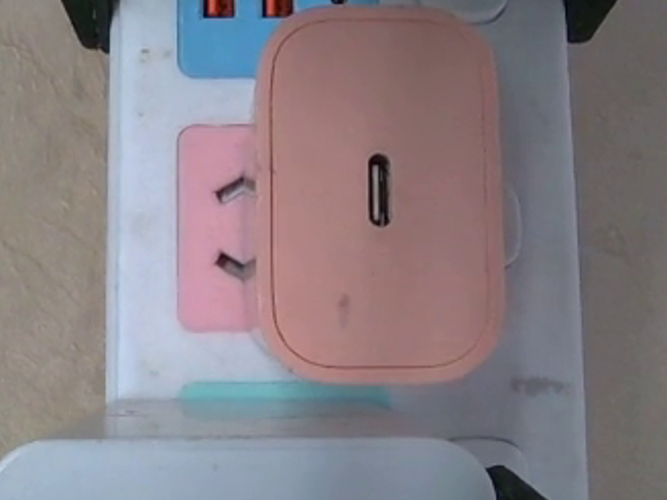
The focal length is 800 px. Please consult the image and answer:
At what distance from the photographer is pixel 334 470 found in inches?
3.20

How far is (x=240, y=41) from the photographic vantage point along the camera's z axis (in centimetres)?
13.3

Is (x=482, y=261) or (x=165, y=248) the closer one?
(x=482, y=261)

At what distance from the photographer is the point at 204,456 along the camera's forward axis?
79 millimetres

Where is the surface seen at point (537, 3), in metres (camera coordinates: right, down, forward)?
(0.035, -0.043, 0.142)

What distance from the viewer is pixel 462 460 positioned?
0.084m

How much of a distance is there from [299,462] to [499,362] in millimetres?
63

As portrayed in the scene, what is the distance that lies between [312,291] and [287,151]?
0.016m

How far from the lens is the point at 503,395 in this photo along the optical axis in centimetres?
13.5

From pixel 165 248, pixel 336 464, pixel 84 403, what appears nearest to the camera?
pixel 336 464

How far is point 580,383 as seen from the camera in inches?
5.47

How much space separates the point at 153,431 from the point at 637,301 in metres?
0.174

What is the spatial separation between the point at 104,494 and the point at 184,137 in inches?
2.69

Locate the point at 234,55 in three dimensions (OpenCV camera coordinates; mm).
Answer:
(-17, -33, 132)

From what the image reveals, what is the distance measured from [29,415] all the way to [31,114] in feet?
0.238

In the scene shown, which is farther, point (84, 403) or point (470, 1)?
point (84, 403)

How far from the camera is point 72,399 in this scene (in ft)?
0.582

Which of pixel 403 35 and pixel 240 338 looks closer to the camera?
pixel 403 35

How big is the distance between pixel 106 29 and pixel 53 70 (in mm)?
67

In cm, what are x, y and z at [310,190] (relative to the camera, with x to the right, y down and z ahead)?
(-0.3, -0.7, 9.2)

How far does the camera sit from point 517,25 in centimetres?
14.1

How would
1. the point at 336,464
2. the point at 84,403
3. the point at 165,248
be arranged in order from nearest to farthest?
1. the point at 336,464
2. the point at 165,248
3. the point at 84,403

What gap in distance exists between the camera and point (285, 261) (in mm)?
90
